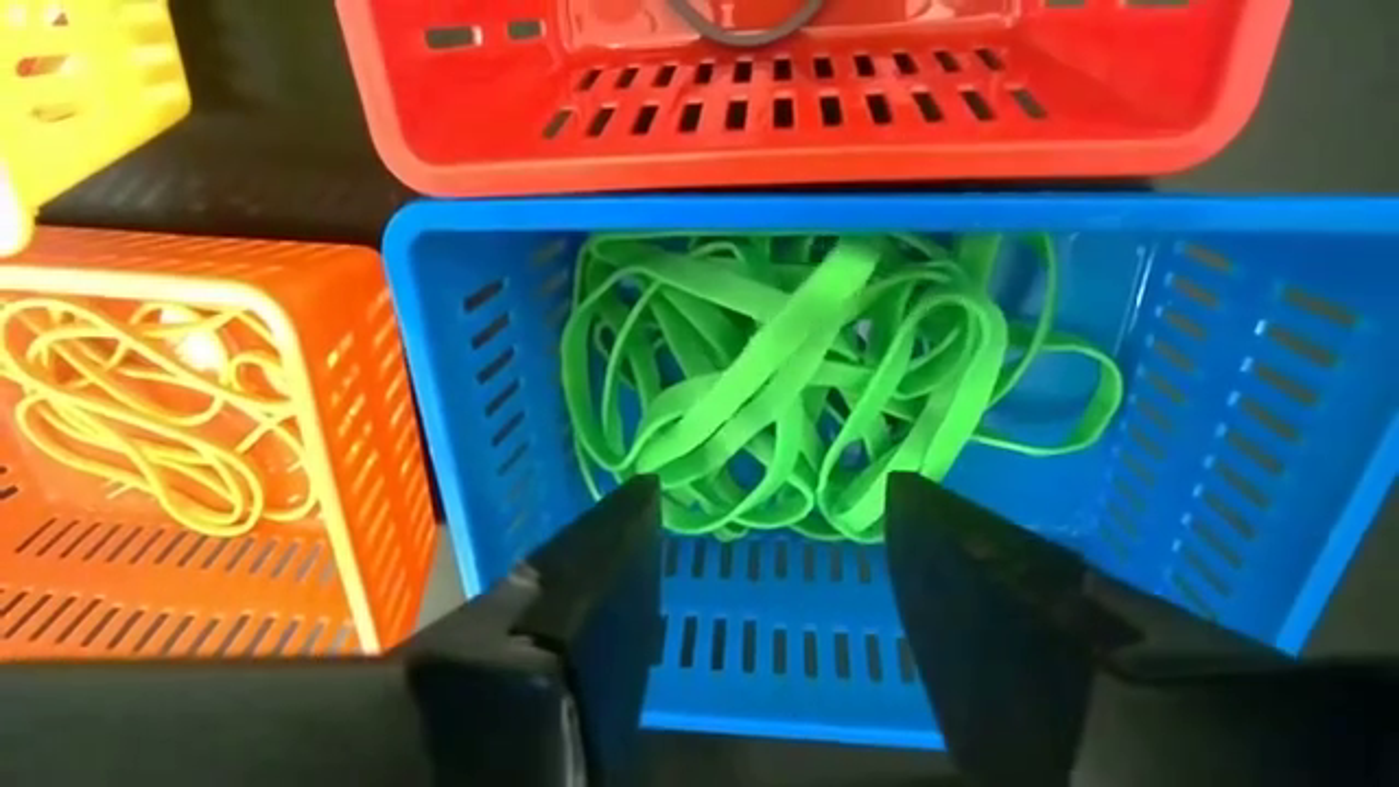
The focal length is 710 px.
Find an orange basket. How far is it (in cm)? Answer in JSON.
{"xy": [191, 608], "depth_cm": 18.9}
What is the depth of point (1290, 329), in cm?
11.8
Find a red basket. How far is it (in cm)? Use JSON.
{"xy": [536, 97], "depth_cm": 12.2}
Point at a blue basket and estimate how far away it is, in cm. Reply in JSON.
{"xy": [1236, 291], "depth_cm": 12.9}
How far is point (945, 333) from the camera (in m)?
0.139
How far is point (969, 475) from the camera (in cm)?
17.4
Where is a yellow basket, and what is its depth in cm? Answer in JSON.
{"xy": [95, 95], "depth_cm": 12.4}
